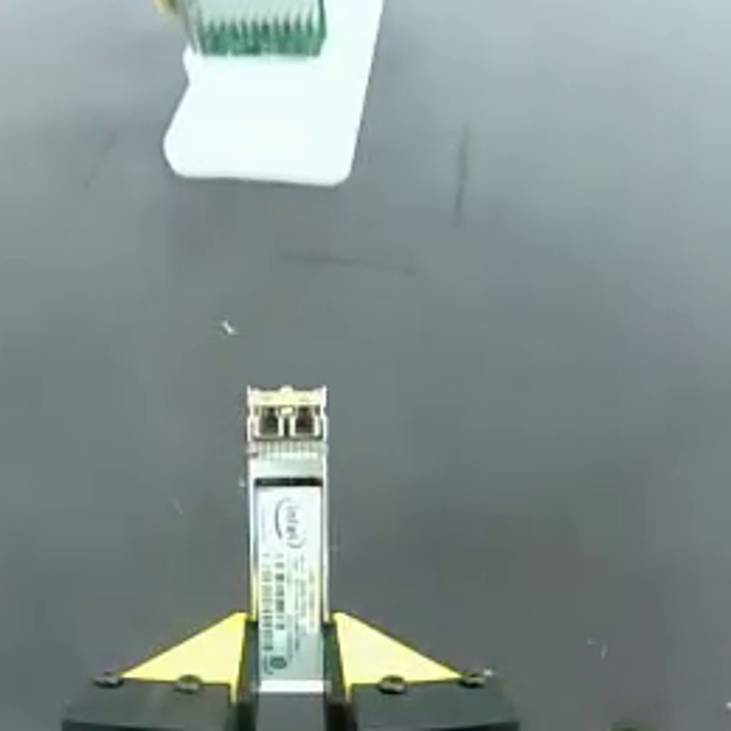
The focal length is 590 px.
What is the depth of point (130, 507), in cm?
19.3
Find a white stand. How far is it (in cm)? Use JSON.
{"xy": [271, 119], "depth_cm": 24.1}
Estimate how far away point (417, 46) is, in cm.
25.8
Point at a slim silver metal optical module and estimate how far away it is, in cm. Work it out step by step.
Location: (290, 518)
Opposite edges: (251, 541), (327, 541)
Span in the image = 327 - 251 = 76 px
Physical span ≈ 1.4 cm
Distance = focal length × physical span / span in the image = 590 × 1.4 / 76 = 10.9 cm
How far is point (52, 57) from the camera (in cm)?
29.2
